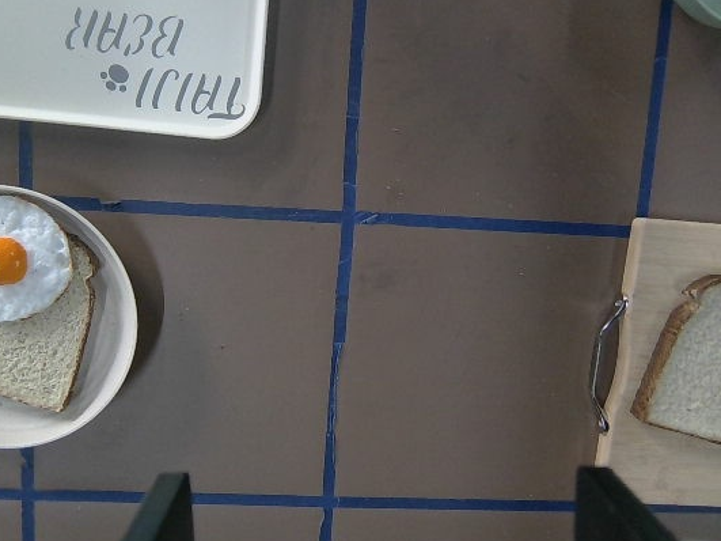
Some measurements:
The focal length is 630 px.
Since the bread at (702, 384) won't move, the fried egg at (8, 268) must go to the right in the image to meet it.
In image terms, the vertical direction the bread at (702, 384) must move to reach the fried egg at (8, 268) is up.
